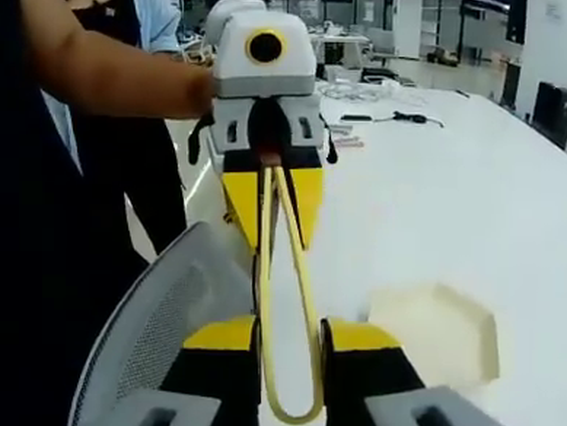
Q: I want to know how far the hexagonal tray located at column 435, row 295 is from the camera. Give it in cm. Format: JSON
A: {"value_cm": 43.1}
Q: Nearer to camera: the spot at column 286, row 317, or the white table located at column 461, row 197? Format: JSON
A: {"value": "spot at column 286, row 317"}
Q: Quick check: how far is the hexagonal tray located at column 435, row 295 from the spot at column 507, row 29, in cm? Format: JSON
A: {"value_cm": 372.8}
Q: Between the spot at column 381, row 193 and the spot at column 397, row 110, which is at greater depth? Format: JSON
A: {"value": "spot at column 397, row 110"}
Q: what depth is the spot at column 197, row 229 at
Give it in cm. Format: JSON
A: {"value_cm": 39.0}
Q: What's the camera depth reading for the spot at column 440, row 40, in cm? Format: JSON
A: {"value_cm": 510.7}
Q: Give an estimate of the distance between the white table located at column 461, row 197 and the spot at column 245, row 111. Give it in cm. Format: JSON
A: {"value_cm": 64.1}
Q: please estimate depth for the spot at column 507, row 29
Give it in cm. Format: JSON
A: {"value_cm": 234.4}
